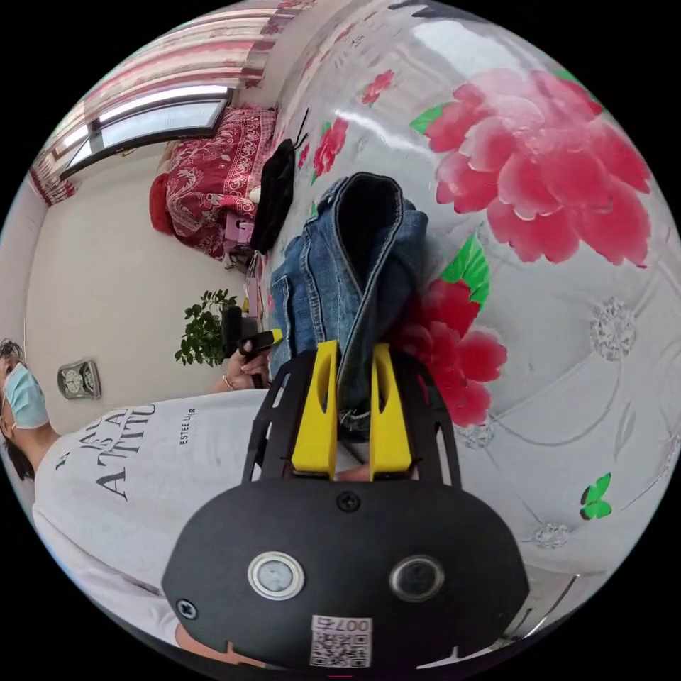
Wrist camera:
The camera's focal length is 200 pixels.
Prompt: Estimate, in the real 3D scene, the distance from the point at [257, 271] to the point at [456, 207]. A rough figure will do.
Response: roughly 51 inches

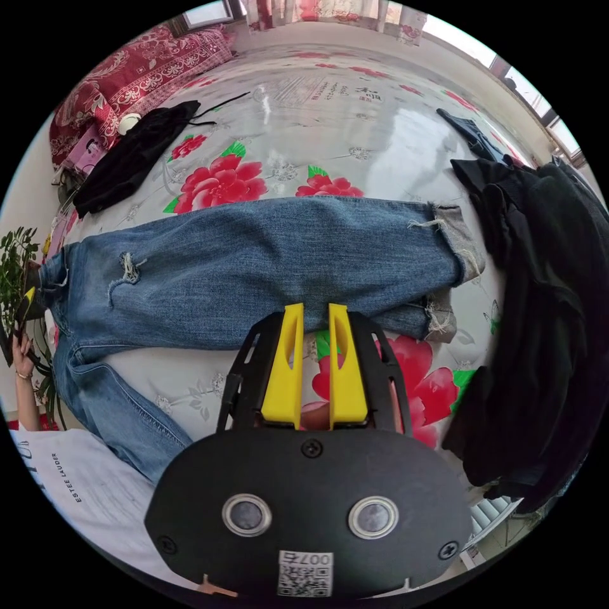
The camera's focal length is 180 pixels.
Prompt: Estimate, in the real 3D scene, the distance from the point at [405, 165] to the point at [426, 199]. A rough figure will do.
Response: roughly 3 inches

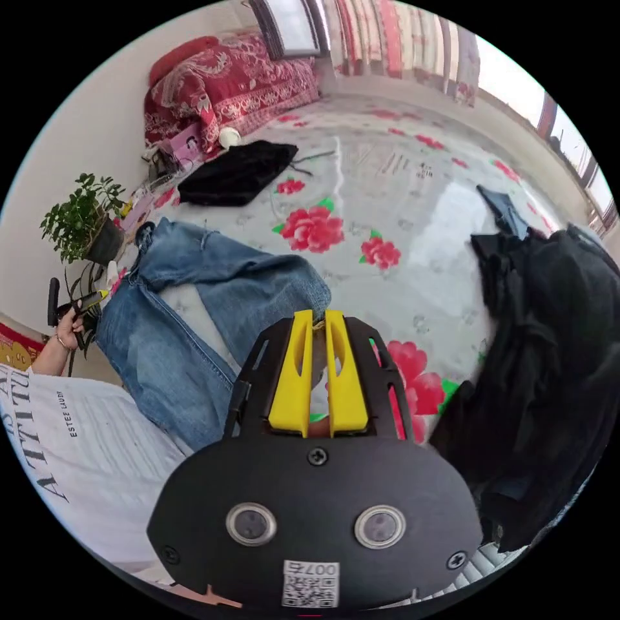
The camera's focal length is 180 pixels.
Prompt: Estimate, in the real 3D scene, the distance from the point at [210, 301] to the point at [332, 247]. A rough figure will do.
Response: roughly 13 inches

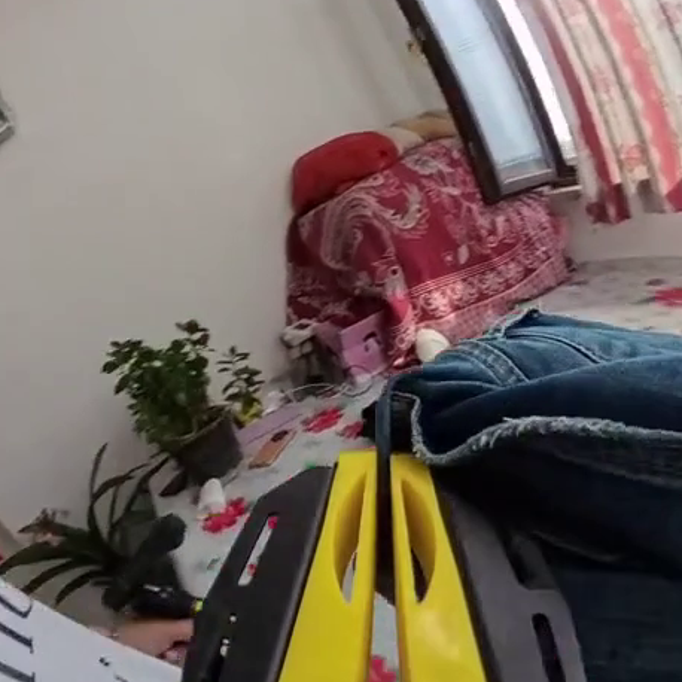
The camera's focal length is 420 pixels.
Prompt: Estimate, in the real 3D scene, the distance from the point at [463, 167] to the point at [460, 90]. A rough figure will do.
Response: roughly 15 inches

